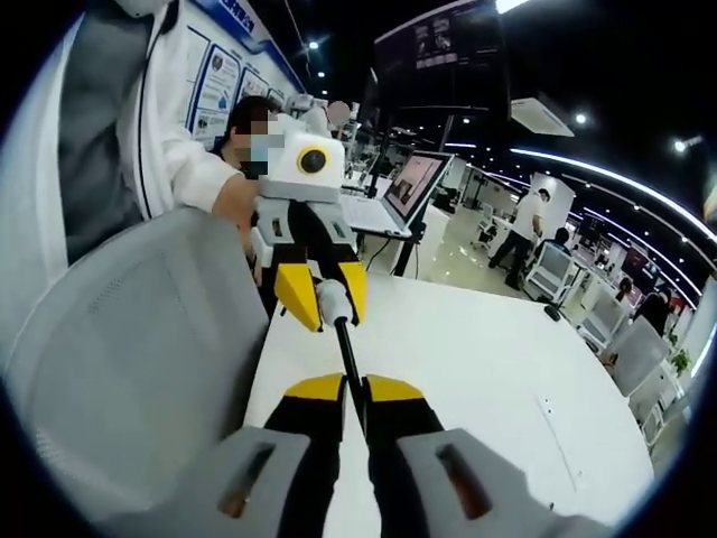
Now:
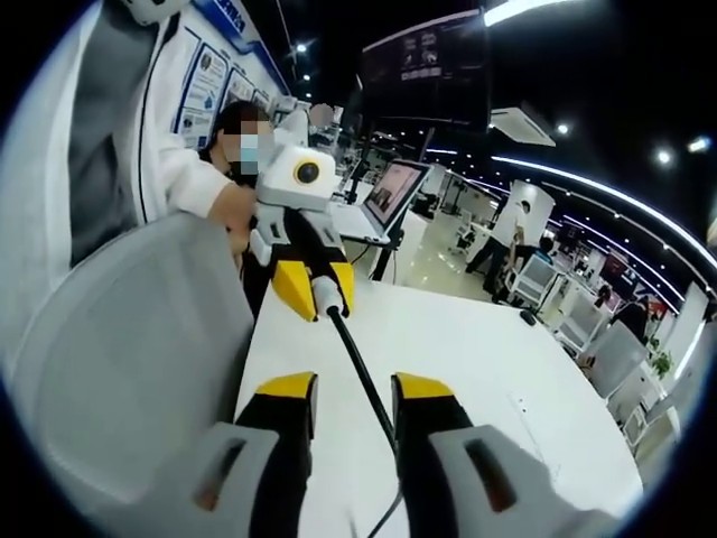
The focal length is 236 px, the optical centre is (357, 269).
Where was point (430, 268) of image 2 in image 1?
[453, 263]
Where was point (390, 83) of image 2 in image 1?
[405, 72]
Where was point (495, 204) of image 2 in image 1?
[516, 197]
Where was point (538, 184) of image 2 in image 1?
[558, 176]
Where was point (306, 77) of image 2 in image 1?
[320, 74]
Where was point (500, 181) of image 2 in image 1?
[520, 174]
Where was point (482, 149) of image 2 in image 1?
[501, 142]
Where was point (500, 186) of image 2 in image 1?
[520, 179]
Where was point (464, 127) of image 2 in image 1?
[484, 113]
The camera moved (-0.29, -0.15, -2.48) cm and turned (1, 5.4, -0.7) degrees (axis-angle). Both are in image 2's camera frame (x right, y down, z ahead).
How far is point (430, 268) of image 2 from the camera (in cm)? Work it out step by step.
Match in image 1: (453, 263)
Lens distortion: small
With the camera's turn undone = (453, 263) rotated by (-1, -5.4, 0.7) degrees = (428, 268)
Parallax in x = 428 - 430 = -2 px, too small to triangulate
Estimated depth ≈ 331.7 cm
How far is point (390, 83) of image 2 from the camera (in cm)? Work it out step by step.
Match in image 1: (405, 72)
Lens distortion: too large to triangulate
Estimated depth ≈ 59.4 cm
